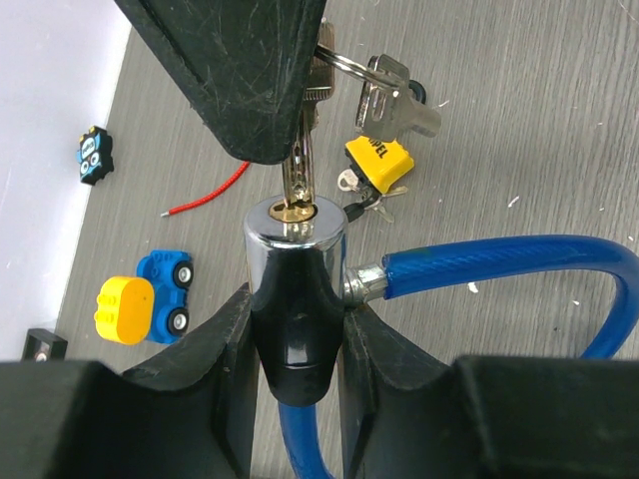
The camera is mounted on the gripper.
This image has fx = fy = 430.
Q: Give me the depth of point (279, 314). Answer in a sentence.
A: It's about 4.1in away.
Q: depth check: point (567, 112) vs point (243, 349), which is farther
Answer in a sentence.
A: The farther one is point (567, 112).
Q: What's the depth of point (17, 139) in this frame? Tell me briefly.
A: 20.5in from the camera.
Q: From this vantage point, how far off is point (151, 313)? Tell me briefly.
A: Around 16.4in.
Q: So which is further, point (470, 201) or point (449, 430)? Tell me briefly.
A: Point (470, 201).
